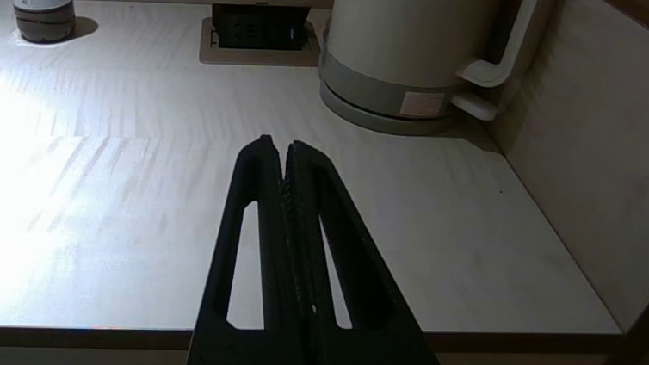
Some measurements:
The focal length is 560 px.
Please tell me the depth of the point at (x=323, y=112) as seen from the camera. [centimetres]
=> about 53 cm
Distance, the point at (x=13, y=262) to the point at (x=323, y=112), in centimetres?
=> about 30 cm
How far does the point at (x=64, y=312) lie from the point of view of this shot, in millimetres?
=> about 315 mm
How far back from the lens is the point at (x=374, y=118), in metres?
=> about 0.51 m
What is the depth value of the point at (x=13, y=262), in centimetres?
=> about 34 cm
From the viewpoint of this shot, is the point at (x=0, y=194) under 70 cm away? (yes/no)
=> yes
